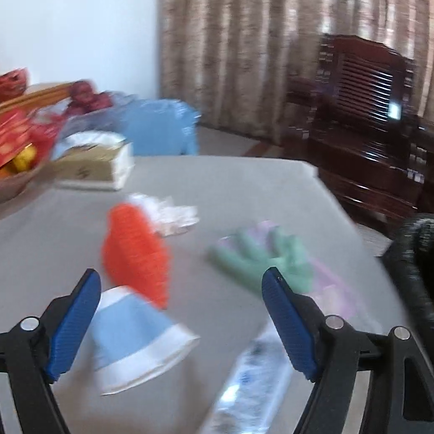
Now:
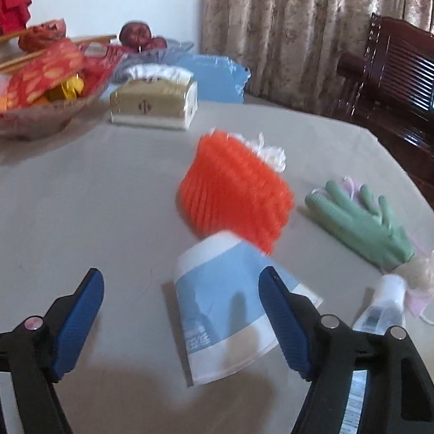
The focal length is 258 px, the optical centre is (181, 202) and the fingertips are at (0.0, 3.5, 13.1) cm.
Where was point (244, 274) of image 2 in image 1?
[131, 318]
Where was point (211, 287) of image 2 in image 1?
[107, 326]
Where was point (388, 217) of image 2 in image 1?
[295, 255]
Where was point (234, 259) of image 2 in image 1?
[122, 308]
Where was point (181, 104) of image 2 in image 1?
[112, 169]
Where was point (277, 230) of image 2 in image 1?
[160, 284]
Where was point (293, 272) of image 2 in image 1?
[174, 317]
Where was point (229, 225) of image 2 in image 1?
[126, 280]
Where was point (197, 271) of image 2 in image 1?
[98, 314]
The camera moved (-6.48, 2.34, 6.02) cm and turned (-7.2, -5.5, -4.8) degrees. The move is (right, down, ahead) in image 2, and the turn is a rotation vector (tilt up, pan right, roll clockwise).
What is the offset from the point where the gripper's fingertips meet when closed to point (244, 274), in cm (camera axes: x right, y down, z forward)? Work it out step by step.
Same point in image 1: (131, 318)
Lens distortion: too large to triangulate
Depth ≈ 14.2 cm
Right of the camera ≈ 3.6 cm
Down from the camera ≈ 4.2 cm
Offset = (right, down, depth) − fingertips = (3.6, 4.2, 14.2) − (0.0, 3.5, 13.1) = (3.6, 0.7, 1.1) cm
Would closing now pinch that exact spot? maybe
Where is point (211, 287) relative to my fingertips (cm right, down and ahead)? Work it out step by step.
Same point in image 1: (107, 326)
Lens distortion: too large to triangulate
Depth ≈ 13.6 cm
Right of the camera ≈ 1.7 cm
Down from the camera ≈ 4.7 cm
Offset = (right, down, depth) − fingertips = (1.7, 4.7, 13.6) − (0.0, 3.5, 13.1) = (1.7, 1.2, 0.5) cm
Would closing now pinch that exact spot? maybe
